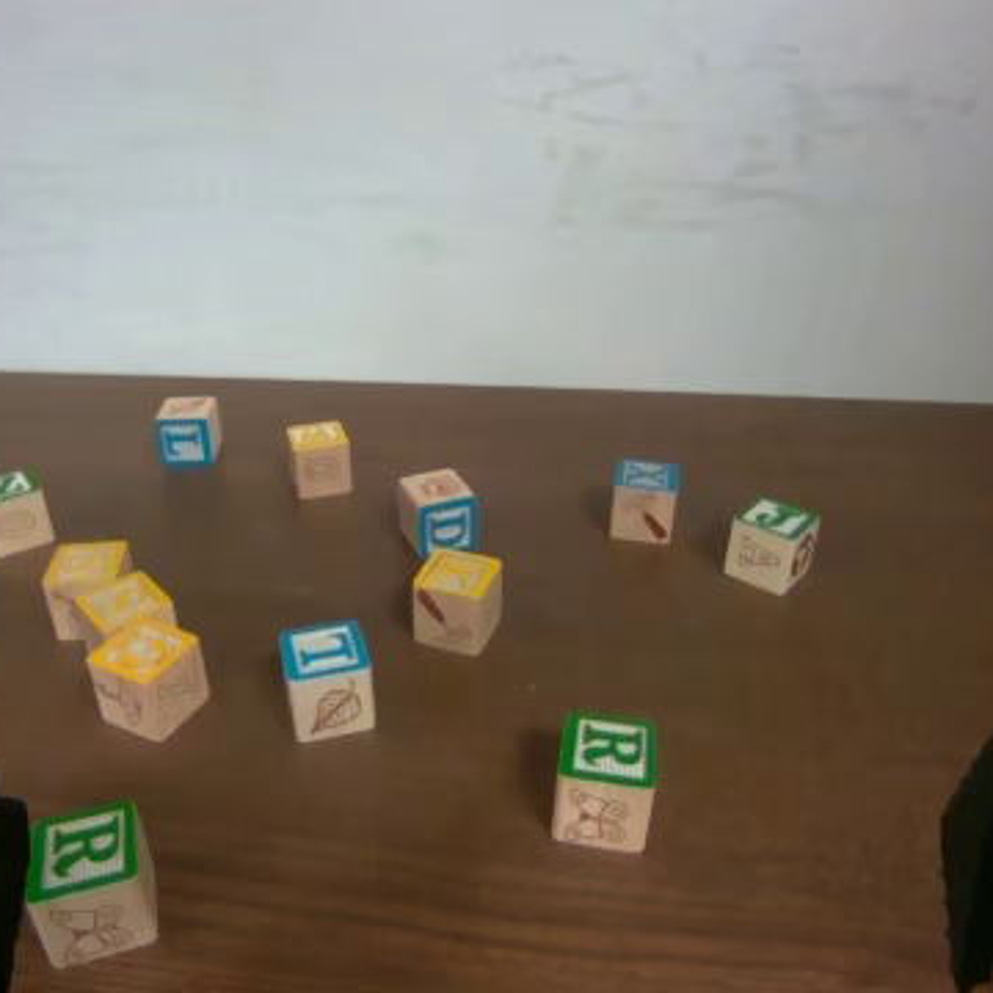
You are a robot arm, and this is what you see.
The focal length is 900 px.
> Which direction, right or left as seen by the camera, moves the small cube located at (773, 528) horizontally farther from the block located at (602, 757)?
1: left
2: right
2
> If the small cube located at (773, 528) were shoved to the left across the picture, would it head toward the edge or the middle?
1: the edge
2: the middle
2
